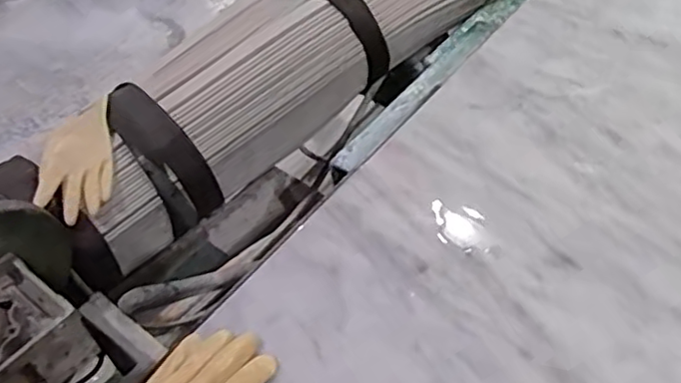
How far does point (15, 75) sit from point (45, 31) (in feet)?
0.58

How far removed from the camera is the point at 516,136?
2.759 feet

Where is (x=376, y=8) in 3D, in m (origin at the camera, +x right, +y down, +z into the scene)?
(0.060, -0.303, 1.082)

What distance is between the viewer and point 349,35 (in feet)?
3.44

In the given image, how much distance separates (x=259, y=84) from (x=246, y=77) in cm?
2.3

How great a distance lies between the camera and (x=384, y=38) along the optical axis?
110.1 centimetres

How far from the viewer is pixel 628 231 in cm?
73.8

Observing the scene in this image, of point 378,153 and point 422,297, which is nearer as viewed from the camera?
point 422,297

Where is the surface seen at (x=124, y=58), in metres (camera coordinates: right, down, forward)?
(-0.630, -0.389, 1.905)

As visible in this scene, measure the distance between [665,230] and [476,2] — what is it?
1.841 ft

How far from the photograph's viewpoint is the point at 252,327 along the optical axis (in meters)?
0.68

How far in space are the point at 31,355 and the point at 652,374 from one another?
59.0cm

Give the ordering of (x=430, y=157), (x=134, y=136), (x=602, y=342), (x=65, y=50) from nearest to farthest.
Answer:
(x=602, y=342) < (x=430, y=157) < (x=134, y=136) < (x=65, y=50)

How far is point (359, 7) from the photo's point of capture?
1.08 metres

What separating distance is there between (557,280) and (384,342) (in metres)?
0.20

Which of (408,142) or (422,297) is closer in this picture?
(422,297)

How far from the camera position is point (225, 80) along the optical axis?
100.4 cm

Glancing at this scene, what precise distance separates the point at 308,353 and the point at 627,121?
20.41 inches

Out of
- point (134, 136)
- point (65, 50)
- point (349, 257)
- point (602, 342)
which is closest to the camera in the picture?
point (602, 342)

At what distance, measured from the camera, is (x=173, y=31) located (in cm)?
195.8

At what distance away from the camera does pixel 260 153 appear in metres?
1.02

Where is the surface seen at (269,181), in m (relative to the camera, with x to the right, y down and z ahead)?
(-0.139, -0.020, 1.272)
